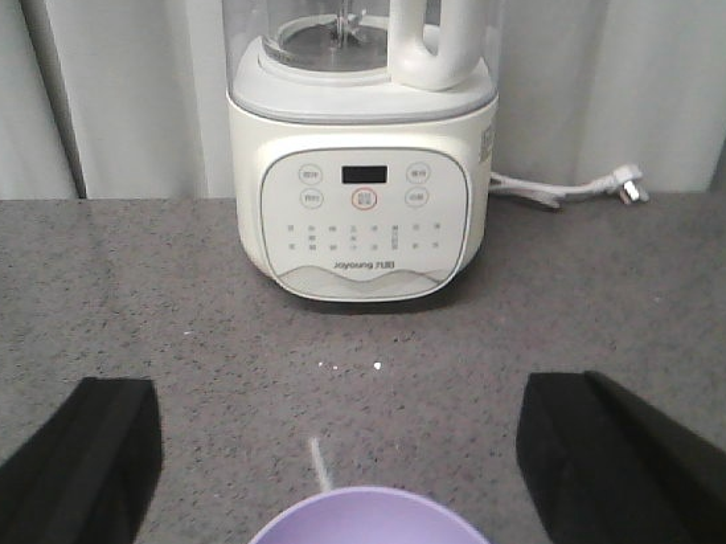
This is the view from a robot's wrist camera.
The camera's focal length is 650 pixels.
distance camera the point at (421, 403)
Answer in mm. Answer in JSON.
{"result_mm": 458}
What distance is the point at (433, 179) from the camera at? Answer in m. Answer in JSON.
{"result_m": 0.449}
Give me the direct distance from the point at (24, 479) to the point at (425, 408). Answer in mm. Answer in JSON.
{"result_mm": 388}
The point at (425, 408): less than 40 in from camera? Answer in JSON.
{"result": true}
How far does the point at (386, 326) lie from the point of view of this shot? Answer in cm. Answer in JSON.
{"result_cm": 51.8}
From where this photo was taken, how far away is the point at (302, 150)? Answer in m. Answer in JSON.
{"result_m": 0.433}
